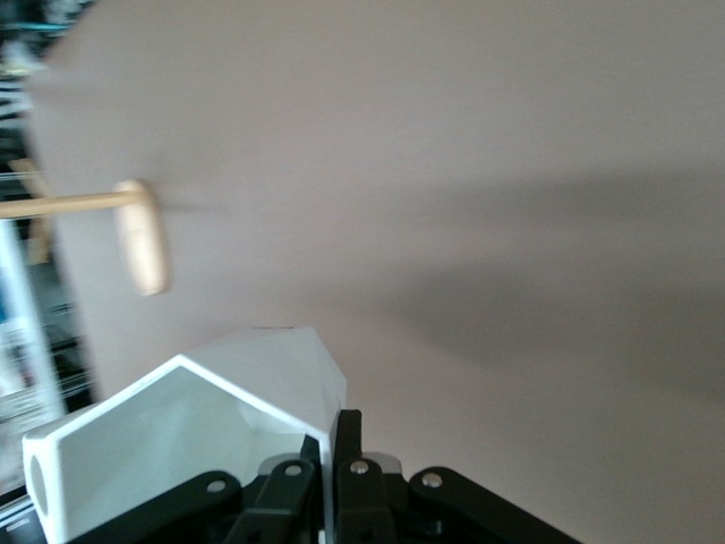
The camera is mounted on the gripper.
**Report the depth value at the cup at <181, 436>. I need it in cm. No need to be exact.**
17

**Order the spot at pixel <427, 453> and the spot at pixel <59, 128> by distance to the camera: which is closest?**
spot at pixel <427, 453>

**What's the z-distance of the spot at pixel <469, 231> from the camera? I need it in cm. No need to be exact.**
35

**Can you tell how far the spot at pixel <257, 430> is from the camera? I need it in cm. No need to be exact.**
21

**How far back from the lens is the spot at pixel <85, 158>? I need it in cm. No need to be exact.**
98

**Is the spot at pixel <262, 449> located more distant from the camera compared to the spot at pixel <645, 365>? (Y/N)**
N

